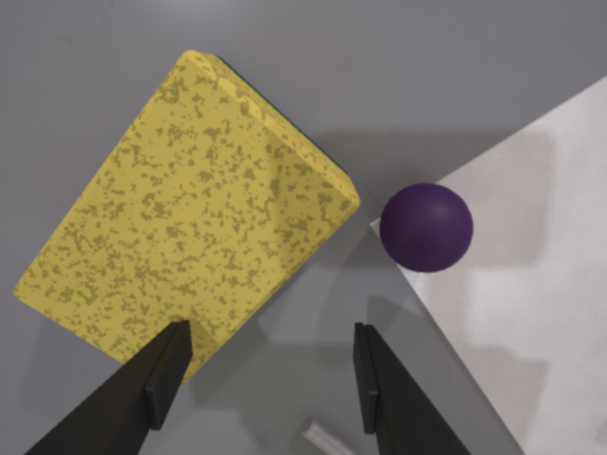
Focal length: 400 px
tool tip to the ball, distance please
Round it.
~5 cm
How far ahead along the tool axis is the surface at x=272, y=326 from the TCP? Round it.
~3 cm
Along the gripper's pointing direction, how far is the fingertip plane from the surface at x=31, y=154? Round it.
~3 cm
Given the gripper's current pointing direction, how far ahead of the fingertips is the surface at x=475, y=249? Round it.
~3 cm
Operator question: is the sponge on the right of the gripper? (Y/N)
N
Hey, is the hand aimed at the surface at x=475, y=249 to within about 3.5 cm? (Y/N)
N
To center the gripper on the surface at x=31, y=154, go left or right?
left
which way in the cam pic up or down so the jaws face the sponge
up
